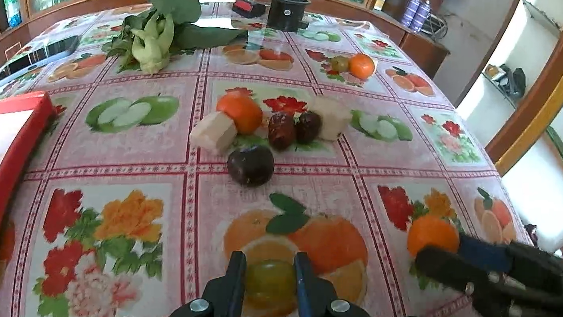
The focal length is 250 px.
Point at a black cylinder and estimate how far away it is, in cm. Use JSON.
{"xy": [287, 12], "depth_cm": 32.2}
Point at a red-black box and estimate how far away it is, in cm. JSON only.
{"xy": [249, 7], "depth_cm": 34.9}
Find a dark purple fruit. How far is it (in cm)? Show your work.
Pixel: (251, 166)
Edge pixels: (227, 170), (274, 163)
Size in the image = sqrt((274 - 227)^2 + (170 - 163)^2) = 48 px
Actual size ≈ 3.0 cm
Distance = focal length * actual size / size in the image = 250 * 3.0 / 48 = 15.6 cm
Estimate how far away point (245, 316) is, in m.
0.115
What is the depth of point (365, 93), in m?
0.270
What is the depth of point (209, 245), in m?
0.133
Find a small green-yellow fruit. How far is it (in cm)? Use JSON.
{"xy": [271, 283], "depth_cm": 11.3}
